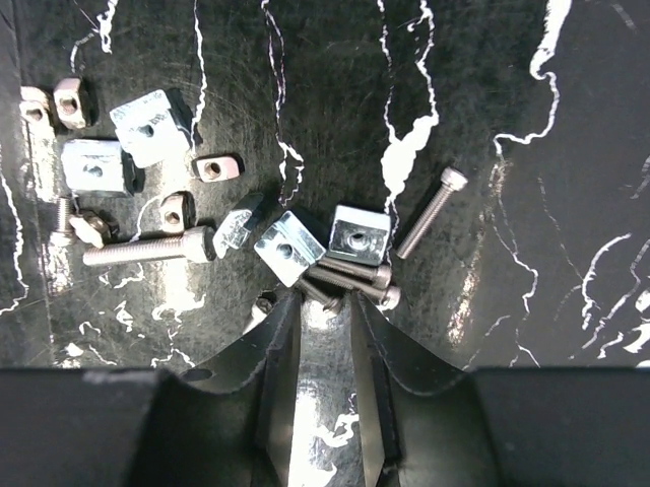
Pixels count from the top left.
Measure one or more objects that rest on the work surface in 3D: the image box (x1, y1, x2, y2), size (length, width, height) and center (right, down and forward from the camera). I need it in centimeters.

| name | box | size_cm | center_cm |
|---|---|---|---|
| small square metal nut | [213, 193, 264, 259] | [1.9, 0.9, 2.0] | [-2.8, -0.7, 13.3] |

